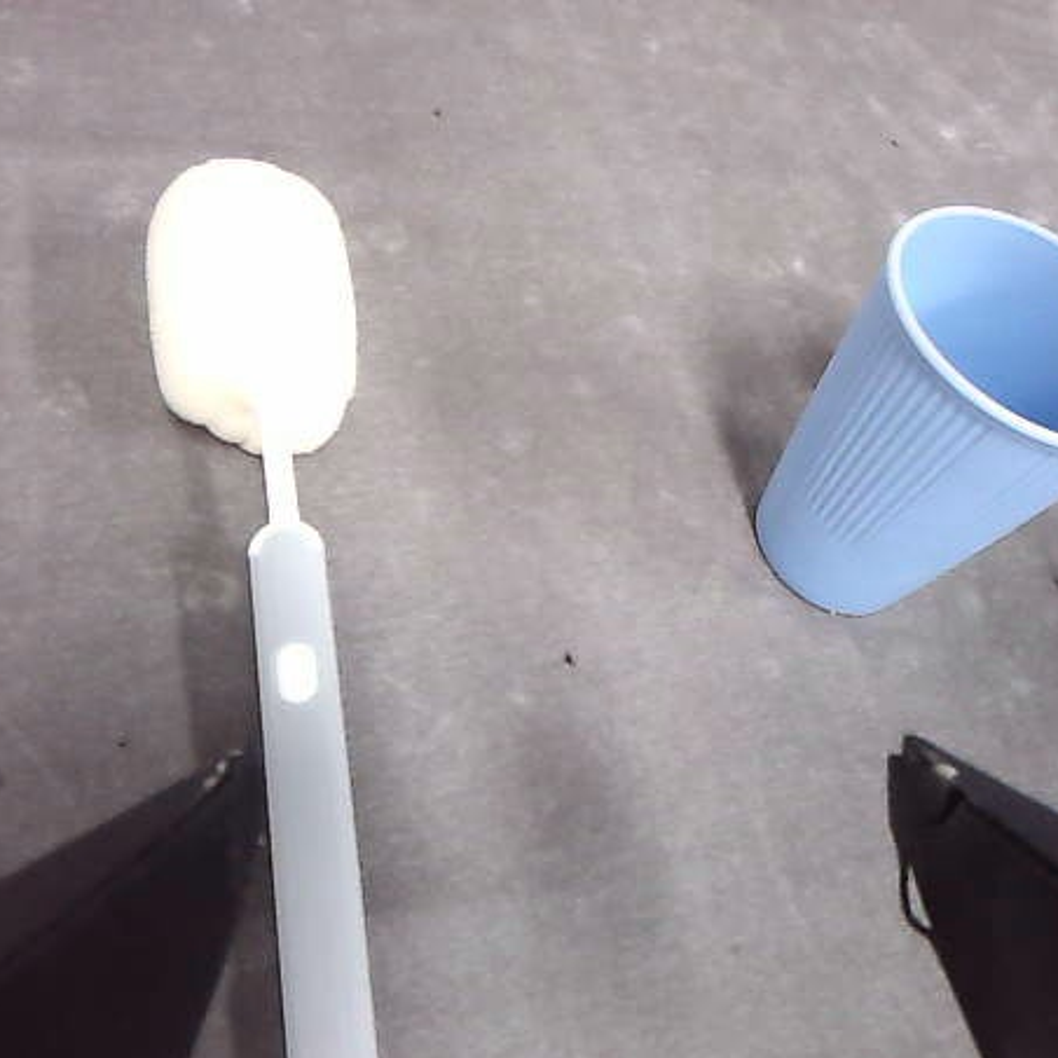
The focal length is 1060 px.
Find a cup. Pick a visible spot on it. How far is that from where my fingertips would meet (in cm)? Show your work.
Where the fingertips would meet: at (578, 778), depth ≈ 13.3 cm
Cup: at (995, 373), depth ≈ 28.8 cm
Forward = object depth - fingertip depth = 28.8 - 13.3 = 15.5 cm
Right of the fingertips ≈ 11.3 cm
Down from the fingertips ≈ -7.8 cm
Total distance = √(forward² + right² + down²) = √(15.5² + 11.3² + (-7.8)²) = 20.7 cm
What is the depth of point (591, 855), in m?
0.264
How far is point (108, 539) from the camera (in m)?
0.267
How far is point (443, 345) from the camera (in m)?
0.325
